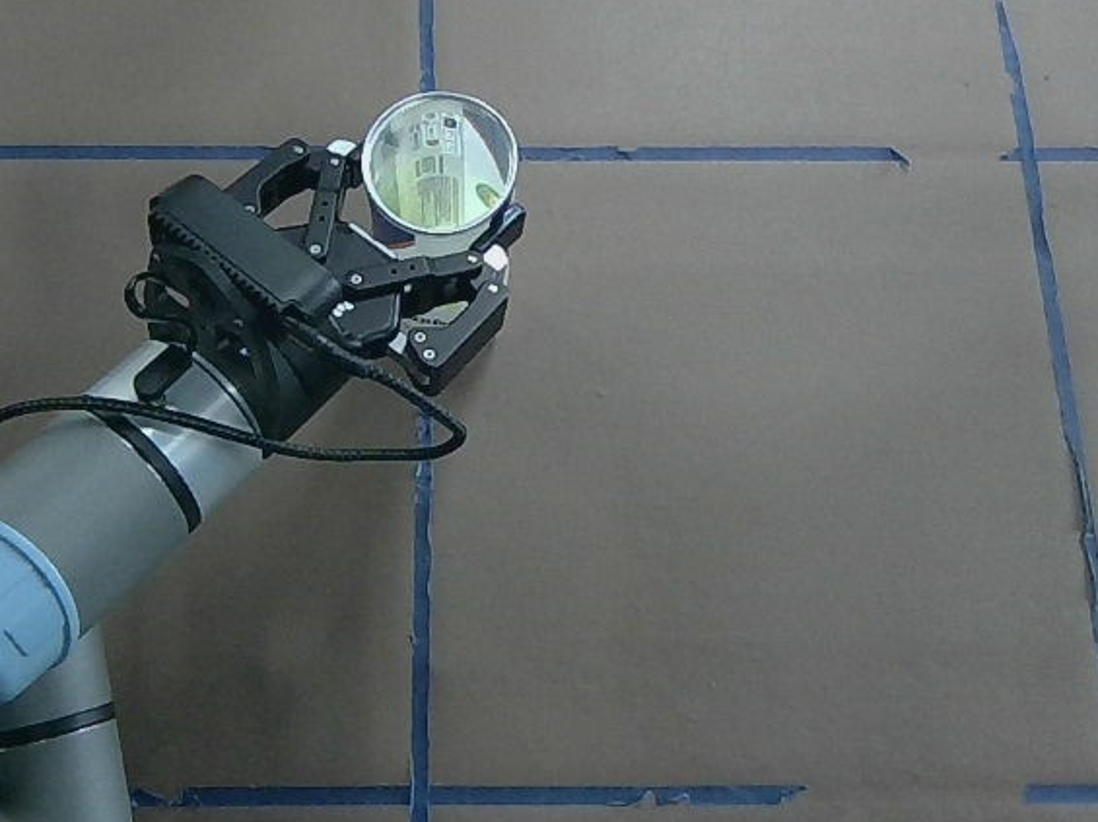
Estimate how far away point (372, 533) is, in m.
0.81
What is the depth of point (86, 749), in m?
0.62
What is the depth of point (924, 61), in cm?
93.0
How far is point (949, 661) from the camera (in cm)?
78.7
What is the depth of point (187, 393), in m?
0.57
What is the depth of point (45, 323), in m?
0.85
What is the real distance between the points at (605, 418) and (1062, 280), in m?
0.31
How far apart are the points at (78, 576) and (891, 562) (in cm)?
48.7
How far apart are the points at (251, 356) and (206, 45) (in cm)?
43.3
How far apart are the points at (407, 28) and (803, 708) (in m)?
0.51
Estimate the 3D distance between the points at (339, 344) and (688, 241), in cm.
34.8
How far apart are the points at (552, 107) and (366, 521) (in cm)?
30.2
